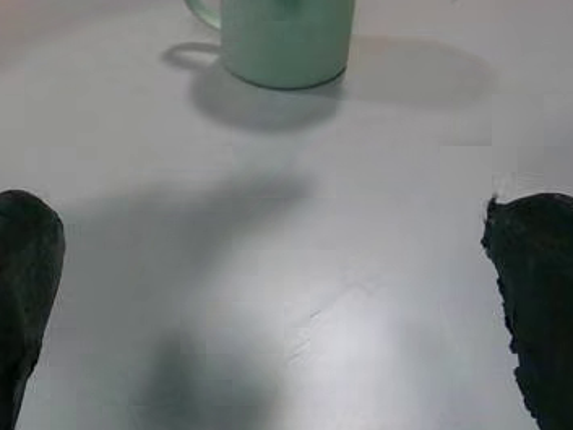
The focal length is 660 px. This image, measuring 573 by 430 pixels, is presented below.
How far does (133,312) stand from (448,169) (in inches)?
6.31

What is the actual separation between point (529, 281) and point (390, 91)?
28.1 cm

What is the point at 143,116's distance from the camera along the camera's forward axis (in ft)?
1.120

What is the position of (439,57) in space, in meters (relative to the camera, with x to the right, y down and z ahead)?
(0.089, -0.092, 0.388)

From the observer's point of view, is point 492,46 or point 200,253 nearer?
point 200,253

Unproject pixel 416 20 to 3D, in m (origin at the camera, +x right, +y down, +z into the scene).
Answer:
(0.083, -0.125, 0.422)

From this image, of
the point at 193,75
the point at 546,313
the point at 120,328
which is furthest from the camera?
the point at 193,75

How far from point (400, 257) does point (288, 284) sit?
4.8 centimetres

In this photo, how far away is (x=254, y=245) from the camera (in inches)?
10.82

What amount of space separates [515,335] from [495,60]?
1.046ft

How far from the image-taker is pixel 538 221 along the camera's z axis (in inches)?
3.60

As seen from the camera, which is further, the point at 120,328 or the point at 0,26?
the point at 0,26

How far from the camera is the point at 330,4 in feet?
1.117

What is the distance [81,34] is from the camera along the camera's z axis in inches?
16.06

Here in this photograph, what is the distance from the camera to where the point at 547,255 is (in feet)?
0.286

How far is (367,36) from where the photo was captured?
407mm

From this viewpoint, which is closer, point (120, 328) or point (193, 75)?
point (120, 328)

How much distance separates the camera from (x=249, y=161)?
12.36 inches

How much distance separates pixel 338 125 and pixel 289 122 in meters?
0.025

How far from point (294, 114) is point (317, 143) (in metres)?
0.027

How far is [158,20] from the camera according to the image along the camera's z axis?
42.4 centimetres

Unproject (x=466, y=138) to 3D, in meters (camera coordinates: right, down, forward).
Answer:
(0.088, -0.038, 0.331)

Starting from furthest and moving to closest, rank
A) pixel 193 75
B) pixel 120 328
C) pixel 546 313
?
pixel 193 75 → pixel 120 328 → pixel 546 313
